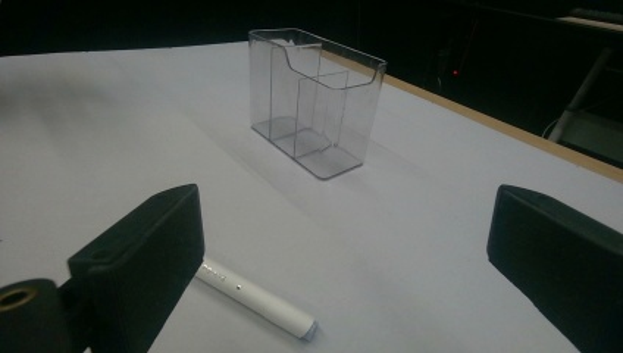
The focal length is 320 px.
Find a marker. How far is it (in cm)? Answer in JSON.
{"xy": [257, 299], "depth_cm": 17.4}
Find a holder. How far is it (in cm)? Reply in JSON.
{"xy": [316, 100], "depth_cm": 25.8}
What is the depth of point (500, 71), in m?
1.76
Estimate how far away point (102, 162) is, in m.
0.28
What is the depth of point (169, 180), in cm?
26.8
